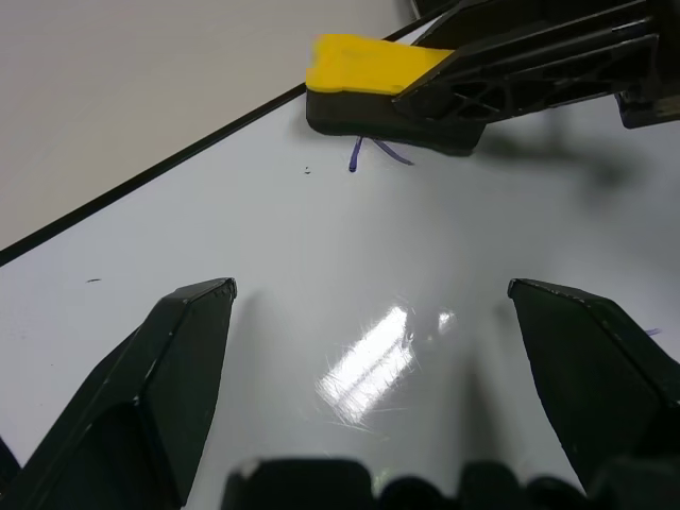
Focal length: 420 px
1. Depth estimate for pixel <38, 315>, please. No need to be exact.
~12 cm.
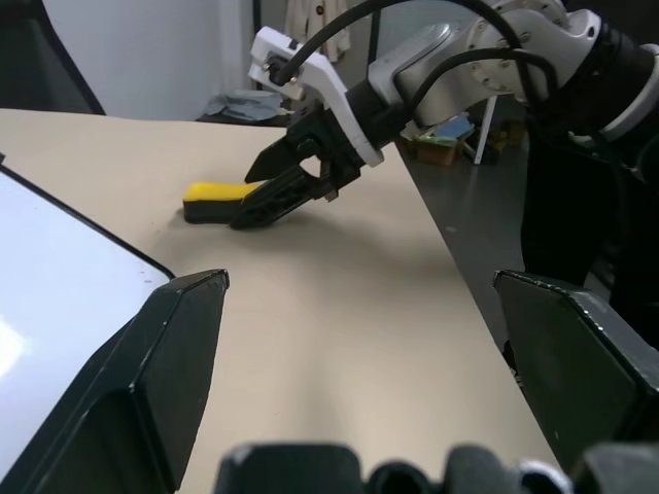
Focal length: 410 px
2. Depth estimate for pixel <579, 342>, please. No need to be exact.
~7 cm.
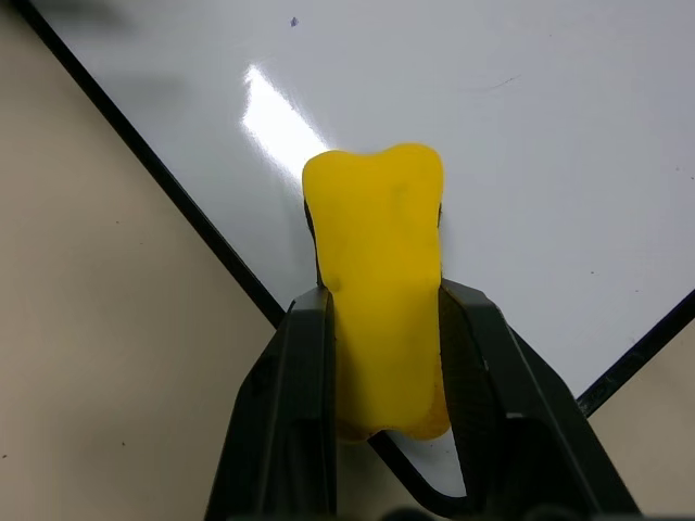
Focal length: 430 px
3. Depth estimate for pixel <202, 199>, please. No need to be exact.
~12 cm.
